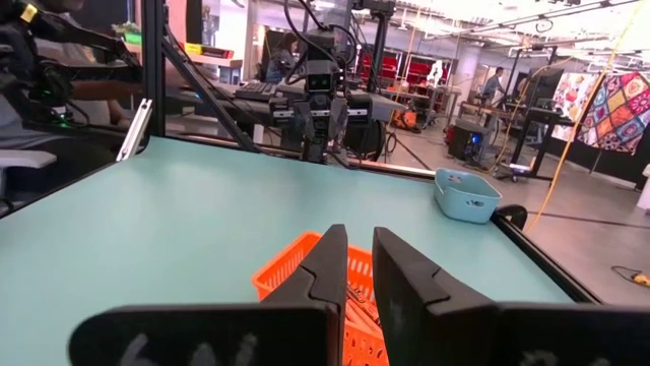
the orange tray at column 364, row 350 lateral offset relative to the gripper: right 0.8 inches
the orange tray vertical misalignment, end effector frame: down 6.0 inches
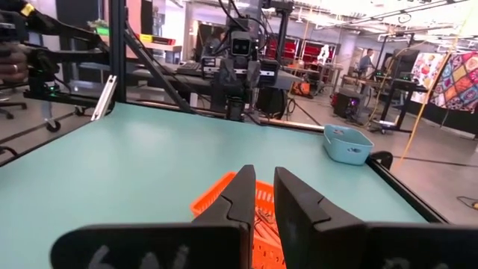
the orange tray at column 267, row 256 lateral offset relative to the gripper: right 0.8 inches
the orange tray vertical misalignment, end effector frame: down 6.0 inches
